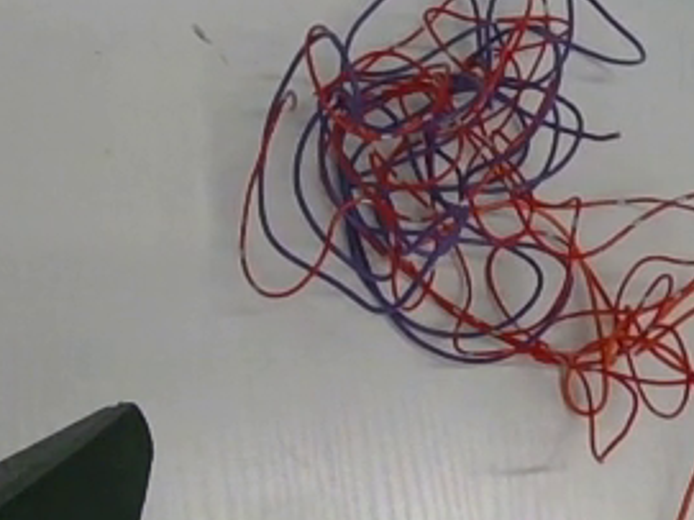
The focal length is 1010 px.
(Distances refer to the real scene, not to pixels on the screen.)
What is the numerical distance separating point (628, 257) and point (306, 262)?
4.64 inches

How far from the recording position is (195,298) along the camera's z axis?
310mm

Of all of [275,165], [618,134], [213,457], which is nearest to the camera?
[213,457]

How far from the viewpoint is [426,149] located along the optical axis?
337 mm

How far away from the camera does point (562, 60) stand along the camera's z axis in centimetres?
36.2

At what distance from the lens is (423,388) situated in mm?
316

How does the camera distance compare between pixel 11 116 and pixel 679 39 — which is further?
pixel 679 39

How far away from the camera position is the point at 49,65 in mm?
321

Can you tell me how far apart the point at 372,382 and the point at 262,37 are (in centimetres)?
12.0

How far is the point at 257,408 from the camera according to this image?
304 mm

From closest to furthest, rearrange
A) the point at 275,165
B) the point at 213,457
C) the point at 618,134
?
the point at 213,457 < the point at 275,165 < the point at 618,134

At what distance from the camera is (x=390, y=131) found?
1.103ft

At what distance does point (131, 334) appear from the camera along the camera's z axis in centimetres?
30.3

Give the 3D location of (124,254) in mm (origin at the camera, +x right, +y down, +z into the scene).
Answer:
(-66, -1, 309)

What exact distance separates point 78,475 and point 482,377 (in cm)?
21.1

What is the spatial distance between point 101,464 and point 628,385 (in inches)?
9.28

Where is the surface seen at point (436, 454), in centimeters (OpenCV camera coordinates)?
(2.8, 6.1, 31.1)

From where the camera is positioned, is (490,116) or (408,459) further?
(490,116)

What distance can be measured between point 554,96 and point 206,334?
5.43 inches

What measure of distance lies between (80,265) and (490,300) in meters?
0.13

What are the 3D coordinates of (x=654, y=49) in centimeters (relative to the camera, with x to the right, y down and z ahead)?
(11.6, -7.9, 37.3)

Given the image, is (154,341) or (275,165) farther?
(275,165)

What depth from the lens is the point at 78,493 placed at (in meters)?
0.12
